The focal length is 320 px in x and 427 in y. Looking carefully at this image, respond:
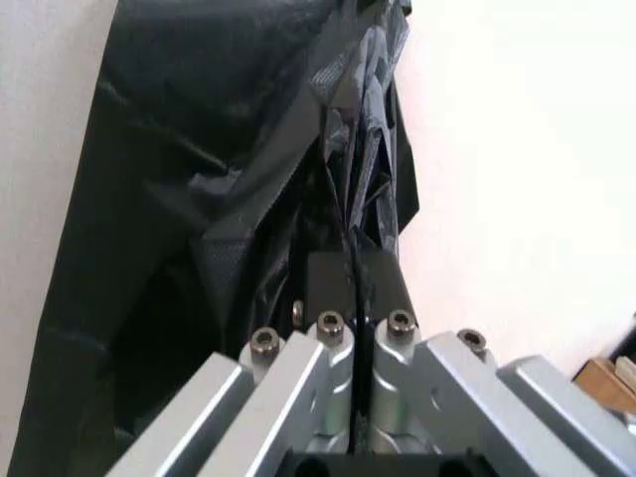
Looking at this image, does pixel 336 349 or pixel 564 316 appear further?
pixel 564 316

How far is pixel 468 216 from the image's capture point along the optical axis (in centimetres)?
46.3

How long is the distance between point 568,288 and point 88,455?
39.20 inches

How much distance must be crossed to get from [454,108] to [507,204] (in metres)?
0.218

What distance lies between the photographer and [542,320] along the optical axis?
863mm

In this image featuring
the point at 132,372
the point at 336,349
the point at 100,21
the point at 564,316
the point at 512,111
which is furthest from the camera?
the point at 564,316

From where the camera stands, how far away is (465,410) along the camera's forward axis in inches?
2.61

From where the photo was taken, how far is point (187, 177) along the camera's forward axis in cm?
20.5

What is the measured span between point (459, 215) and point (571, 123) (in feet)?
0.684

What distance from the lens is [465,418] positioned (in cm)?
6.7

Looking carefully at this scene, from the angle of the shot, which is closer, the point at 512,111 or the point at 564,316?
the point at 512,111

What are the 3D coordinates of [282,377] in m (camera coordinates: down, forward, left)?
(0.023, 0.072, 0.008)

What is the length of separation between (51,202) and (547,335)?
3.819 ft

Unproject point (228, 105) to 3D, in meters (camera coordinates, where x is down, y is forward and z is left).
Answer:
(-0.065, 0.202, 0.057)

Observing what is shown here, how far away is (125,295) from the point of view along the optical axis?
8.32 inches

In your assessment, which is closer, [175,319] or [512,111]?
[175,319]

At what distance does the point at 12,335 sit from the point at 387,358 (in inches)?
11.65

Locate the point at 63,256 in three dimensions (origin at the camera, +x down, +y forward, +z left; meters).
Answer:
(0.007, 0.196, 0.159)

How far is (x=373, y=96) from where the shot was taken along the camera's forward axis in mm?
132

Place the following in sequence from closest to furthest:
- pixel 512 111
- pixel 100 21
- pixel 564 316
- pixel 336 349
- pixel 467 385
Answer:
pixel 467 385 → pixel 336 349 → pixel 100 21 → pixel 512 111 → pixel 564 316

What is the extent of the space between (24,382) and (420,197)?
41.2cm

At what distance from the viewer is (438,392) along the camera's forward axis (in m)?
0.074

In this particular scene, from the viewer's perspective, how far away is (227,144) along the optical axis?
0.208 meters
